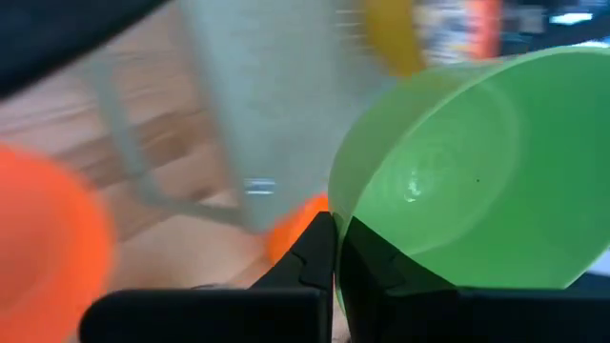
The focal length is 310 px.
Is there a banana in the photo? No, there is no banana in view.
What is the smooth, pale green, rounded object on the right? A green cup or bowl
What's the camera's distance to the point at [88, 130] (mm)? 207 mm
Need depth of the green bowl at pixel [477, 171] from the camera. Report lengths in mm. 140 mm
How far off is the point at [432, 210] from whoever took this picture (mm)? 146 mm
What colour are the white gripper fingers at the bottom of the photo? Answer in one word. Black
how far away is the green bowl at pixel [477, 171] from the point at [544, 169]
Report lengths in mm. 27 mm
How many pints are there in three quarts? There are six pints in three quarts.
